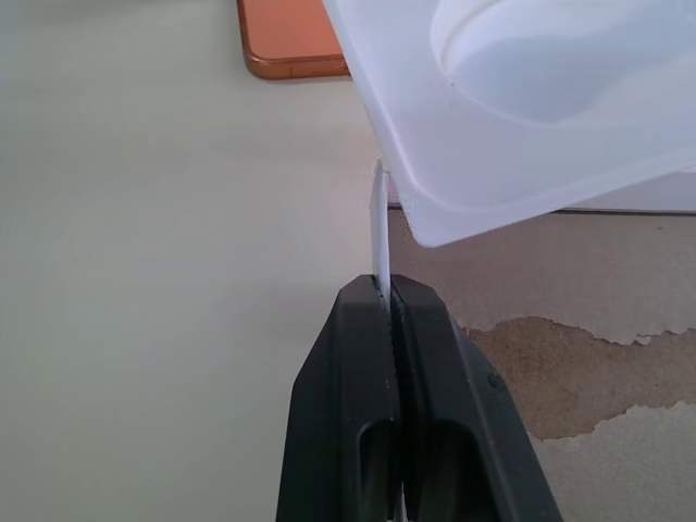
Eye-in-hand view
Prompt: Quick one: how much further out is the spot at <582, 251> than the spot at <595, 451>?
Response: 0.9 in

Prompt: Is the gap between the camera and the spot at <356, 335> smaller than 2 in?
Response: nope

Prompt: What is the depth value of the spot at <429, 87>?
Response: 4.1 in

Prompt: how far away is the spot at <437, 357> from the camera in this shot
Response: 2.5 in

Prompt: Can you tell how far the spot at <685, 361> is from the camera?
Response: 4.8 in

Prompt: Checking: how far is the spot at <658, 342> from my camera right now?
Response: 4.8 in

